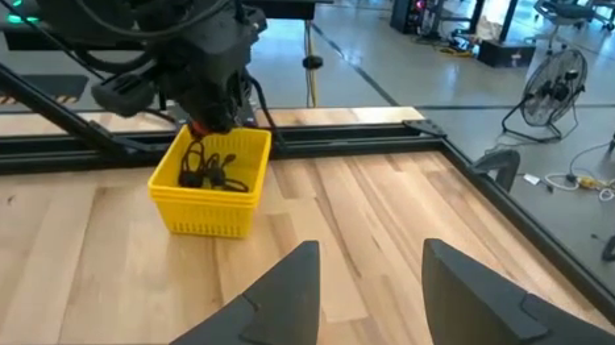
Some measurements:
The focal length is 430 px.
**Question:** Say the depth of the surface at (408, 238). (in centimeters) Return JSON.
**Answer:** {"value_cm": 51.6}

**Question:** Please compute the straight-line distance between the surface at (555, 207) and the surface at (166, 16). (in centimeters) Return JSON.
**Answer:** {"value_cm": 227.2}

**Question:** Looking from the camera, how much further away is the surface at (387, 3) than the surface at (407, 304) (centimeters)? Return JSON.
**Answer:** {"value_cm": 549.3}

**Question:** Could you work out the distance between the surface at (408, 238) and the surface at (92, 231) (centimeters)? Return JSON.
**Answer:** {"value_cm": 36.6}

